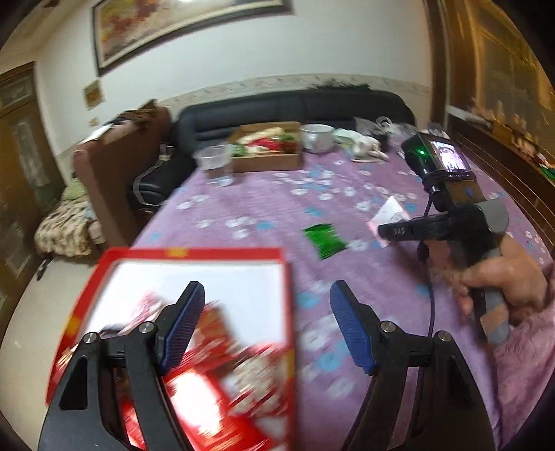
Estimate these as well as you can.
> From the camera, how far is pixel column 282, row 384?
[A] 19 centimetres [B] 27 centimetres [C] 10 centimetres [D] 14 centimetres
[D]
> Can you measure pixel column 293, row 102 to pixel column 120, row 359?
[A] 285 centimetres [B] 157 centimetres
[B]
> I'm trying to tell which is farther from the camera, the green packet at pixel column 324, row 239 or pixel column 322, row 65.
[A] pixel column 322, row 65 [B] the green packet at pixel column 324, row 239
[A]
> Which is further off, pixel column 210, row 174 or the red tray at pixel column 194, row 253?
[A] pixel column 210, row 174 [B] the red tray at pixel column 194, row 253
[A]
